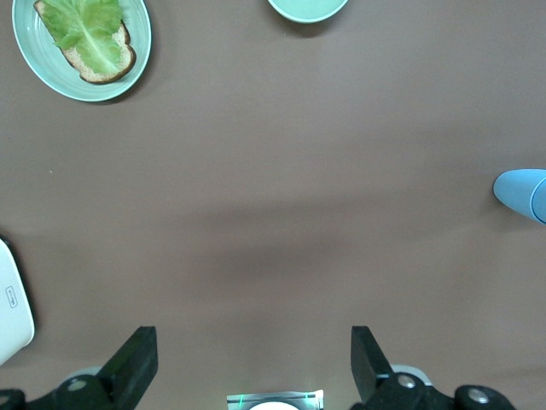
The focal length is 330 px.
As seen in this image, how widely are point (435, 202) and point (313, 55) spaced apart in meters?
0.318

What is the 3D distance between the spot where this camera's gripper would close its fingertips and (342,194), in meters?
0.424

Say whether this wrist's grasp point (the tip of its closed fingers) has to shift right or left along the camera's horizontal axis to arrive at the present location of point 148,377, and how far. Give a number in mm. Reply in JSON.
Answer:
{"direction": "left", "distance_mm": 45}

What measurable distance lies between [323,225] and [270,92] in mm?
238

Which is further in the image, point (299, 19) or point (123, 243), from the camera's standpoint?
point (123, 243)

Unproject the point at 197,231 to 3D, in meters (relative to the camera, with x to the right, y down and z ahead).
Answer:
(-0.136, 0.040, 0.577)

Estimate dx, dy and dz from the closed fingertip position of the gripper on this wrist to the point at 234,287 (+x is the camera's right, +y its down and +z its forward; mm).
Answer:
(-65, 81, 439)

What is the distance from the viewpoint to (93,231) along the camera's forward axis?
1.894 ft

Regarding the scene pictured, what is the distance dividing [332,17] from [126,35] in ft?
1.020

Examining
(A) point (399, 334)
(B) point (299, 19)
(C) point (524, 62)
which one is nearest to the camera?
(B) point (299, 19)

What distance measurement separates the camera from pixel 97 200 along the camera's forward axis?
0.564 meters

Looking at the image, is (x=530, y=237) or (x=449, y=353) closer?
(x=530, y=237)

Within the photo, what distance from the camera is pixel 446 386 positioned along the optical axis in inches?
25.81

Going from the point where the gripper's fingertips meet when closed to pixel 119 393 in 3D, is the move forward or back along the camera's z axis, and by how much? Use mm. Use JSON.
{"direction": "back", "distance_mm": 49}

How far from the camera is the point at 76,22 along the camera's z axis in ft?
1.552

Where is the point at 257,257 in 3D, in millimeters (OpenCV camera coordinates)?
(-33, 87, 589)

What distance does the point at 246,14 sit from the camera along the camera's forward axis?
49.2 centimetres

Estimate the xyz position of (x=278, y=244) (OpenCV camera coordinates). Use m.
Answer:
(0.005, 0.063, 0.583)

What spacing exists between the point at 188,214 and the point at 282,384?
388mm

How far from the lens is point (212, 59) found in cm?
50.8

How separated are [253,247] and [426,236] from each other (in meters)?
0.304

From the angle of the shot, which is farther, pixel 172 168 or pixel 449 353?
pixel 449 353

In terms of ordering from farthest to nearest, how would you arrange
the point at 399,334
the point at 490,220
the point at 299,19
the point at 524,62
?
the point at 399,334, the point at 490,220, the point at 524,62, the point at 299,19

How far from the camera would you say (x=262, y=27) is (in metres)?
0.497

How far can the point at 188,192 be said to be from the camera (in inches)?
22.05

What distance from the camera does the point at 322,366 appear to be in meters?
0.645

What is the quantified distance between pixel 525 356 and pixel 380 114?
0.555 m
